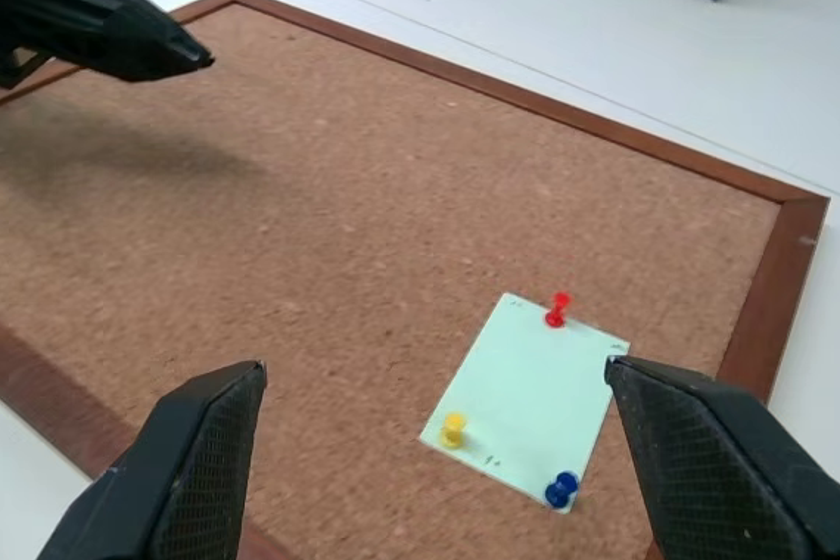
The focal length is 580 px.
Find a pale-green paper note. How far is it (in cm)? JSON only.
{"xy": [526, 395], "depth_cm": 20.0}
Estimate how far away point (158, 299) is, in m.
0.222
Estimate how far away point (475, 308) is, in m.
0.225
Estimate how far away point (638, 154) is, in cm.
30.1
